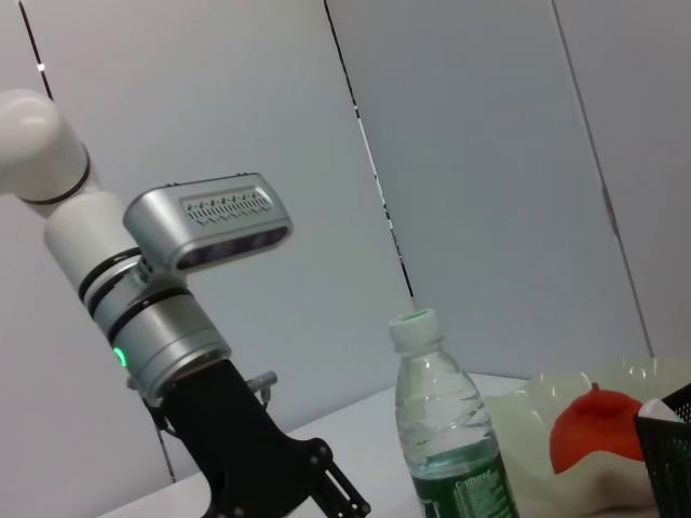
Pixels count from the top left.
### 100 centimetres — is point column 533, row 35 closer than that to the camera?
Yes.

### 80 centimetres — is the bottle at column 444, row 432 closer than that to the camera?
Yes.

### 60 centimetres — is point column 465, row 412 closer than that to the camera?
Yes.

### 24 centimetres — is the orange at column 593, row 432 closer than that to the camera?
No.

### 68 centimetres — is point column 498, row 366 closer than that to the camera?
No.

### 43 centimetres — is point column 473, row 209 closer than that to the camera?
No.

